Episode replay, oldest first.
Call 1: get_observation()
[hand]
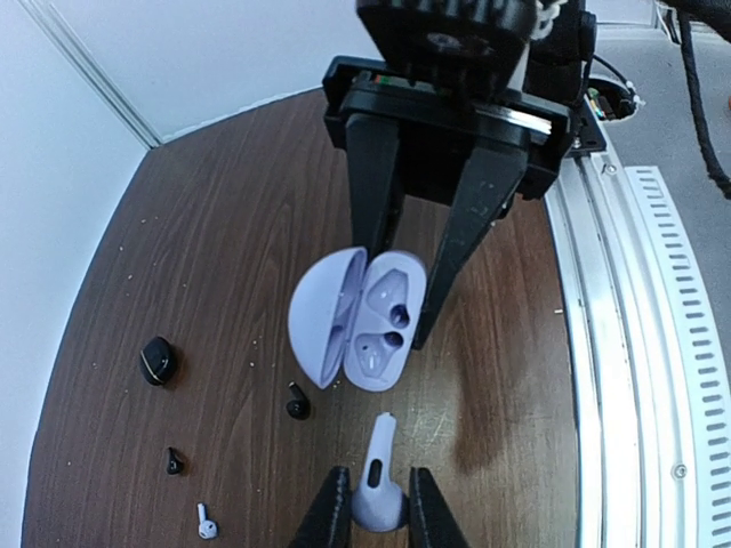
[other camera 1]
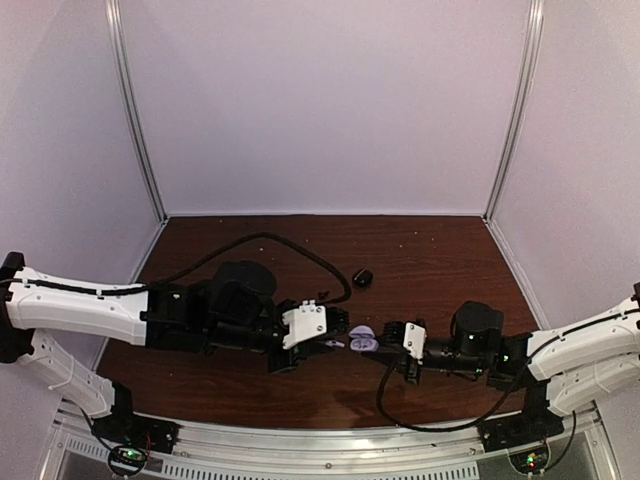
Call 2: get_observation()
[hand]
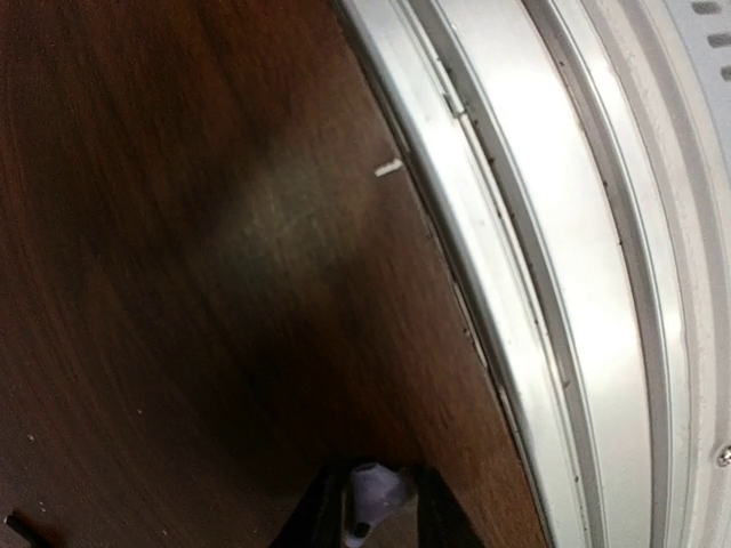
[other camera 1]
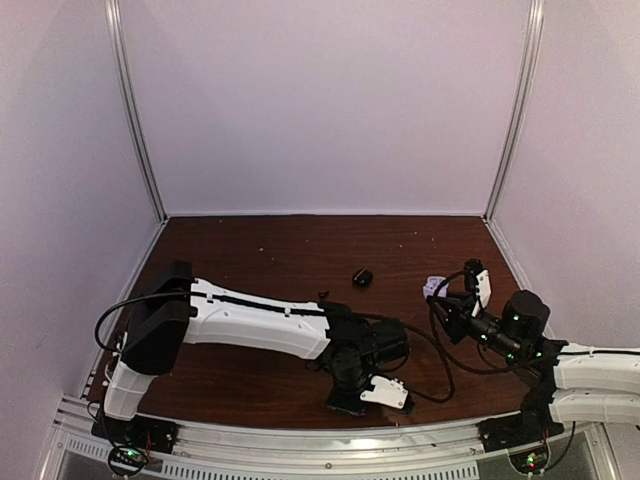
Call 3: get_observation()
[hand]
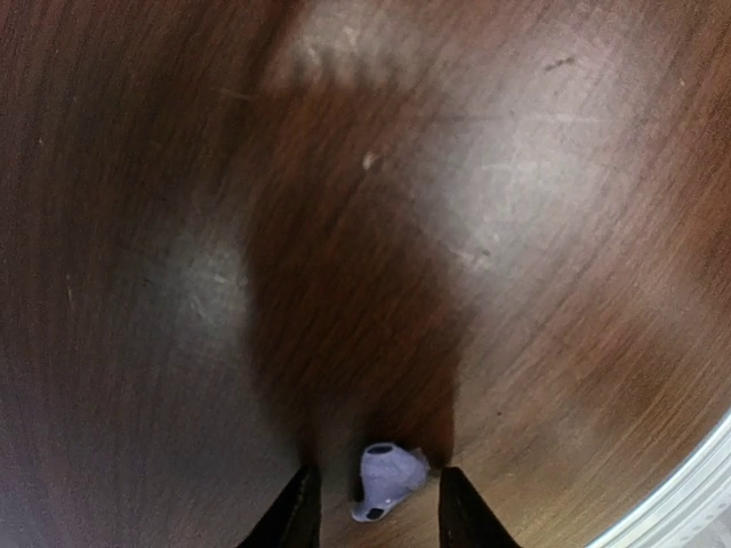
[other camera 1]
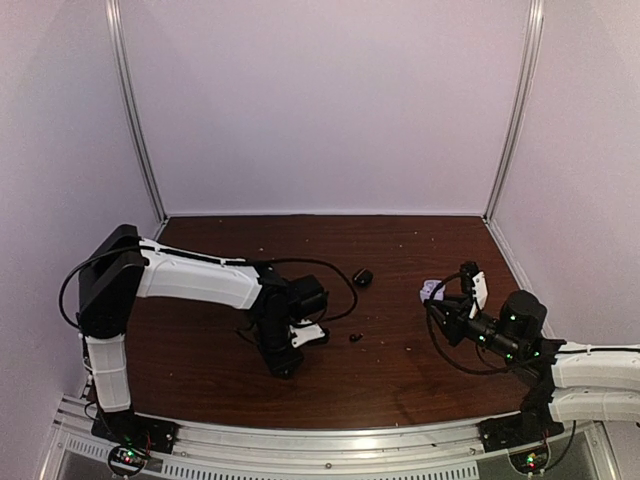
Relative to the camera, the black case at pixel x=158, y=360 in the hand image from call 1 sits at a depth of 35.7cm.
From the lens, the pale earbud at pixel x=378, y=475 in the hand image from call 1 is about 8.8cm away.
